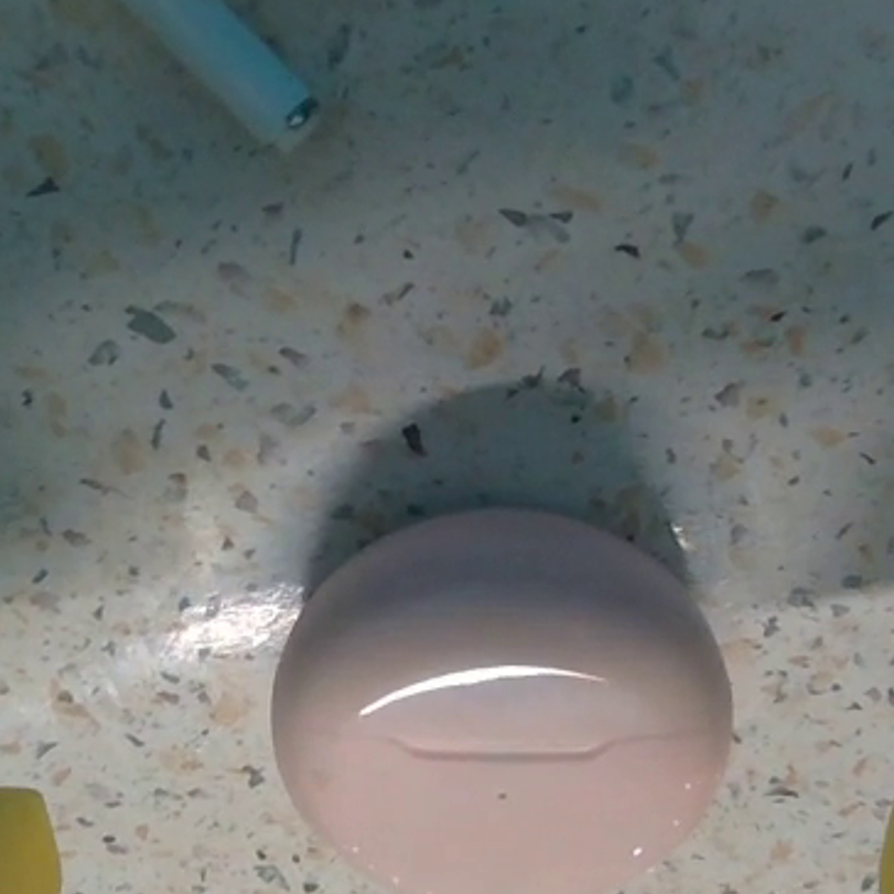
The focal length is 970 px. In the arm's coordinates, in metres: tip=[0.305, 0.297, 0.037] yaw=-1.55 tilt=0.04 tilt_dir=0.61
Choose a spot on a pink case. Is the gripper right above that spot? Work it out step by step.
Pink case: at (499, 703)
Spot straight below the gripper: (468, 792)
Offset right in the image: about 0.002 m
Offset up in the image: about 0.011 m
Image right, in the arm's axes = (cos(yaw), sin(yaw)) = (cos(-1.55), sin(-1.55)) = (0.021, -1.000)
Image up, in the arm's axes = (-sin(yaw), cos(yaw)) = (1.000, 0.021)
Move = offset right * image right + offset up * image up = 0.002 * (0.021, -1.000) + 0.011 * (1.000, 0.021) = (0.011, -0.002) m
Target = tip + move = (0.305, 0.297) + (0.011, -0.002) = (0.316, 0.295) m
Distance to move = sqrt(0.011^2 + (-0.002)^2) = 0.011 m
Lined up (within 0.02 m)? 0.011 < 0.02, so yes
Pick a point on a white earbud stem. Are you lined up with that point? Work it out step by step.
White earbud stem: at (209, 40)
Spot straight below the gripper: (468, 792)
Offset right in the image: about -0.022 m
Offset up in the image: about 0.070 m
Image right, in the arm's axes = (cos(yaw), sin(yaw)) = (cos(-1.55), sin(-1.55)) = (0.021, -1.000)
Image up, in the arm's axes = (-sin(yaw), cos(yaw)) = (1.000, 0.021)
Move = offset right * image right + offset up * image up = -0.022 * (0.021, -1.000) + 0.070 * (1.000, 0.021) = (0.070, 0.023) m
Target = tip + move = (0.305, 0.297) + (0.070, 0.023) = (0.375, 0.320) m
Distance to move = sqrt(0.070^2 + 0.023^2) = 0.074 m
Lined up (within 0.02 m)? 0.074 >= 0.02, so no
